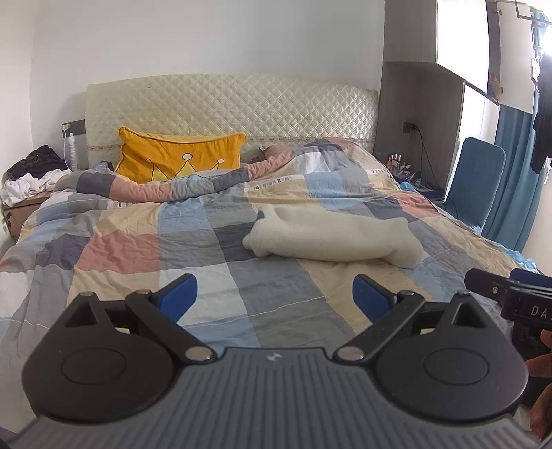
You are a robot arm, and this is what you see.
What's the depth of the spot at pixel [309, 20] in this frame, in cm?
About 131.3 centimeters.
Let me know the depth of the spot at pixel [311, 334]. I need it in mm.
About 437 millimeters.
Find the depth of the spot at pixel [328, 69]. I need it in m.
About 1.501 meters.
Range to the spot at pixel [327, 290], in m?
About 0.551 meters.
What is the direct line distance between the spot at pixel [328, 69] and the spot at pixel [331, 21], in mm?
About 362 millimeters.
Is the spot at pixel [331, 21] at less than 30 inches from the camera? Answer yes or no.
No.
